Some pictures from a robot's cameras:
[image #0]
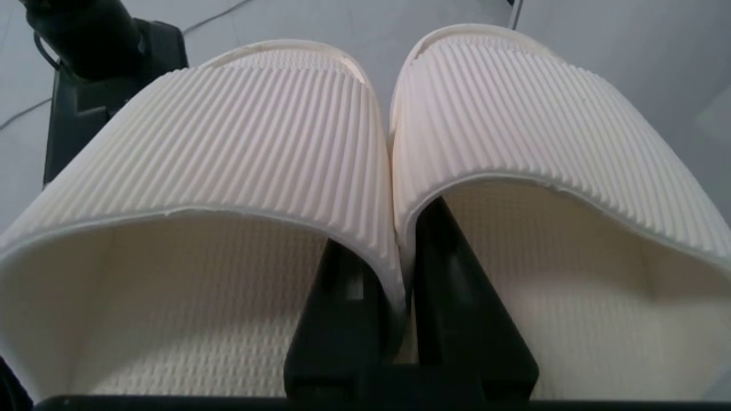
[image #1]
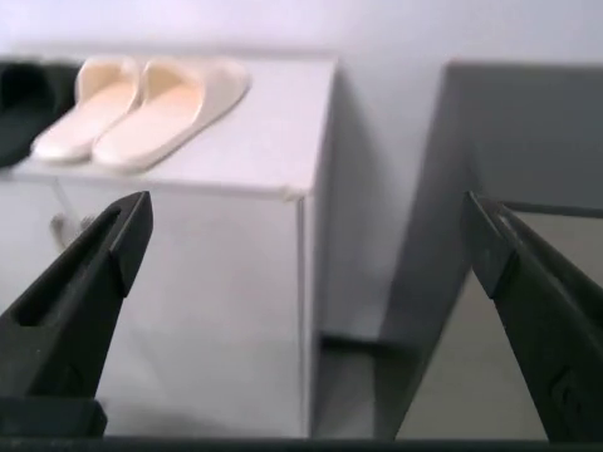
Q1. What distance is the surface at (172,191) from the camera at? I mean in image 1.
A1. About 0.410 m.

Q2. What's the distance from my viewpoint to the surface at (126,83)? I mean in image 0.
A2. About 0.379 m.

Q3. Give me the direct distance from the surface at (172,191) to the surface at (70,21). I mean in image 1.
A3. Around 0.383 m, point to point.

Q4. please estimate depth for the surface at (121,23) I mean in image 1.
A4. Somewhere near 0.584 m.

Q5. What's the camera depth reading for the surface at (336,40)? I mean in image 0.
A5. That's 0.981 m.

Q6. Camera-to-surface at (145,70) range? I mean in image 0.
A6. The depth is 0.387 m.

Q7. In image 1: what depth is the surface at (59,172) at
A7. 0.405 m or so.

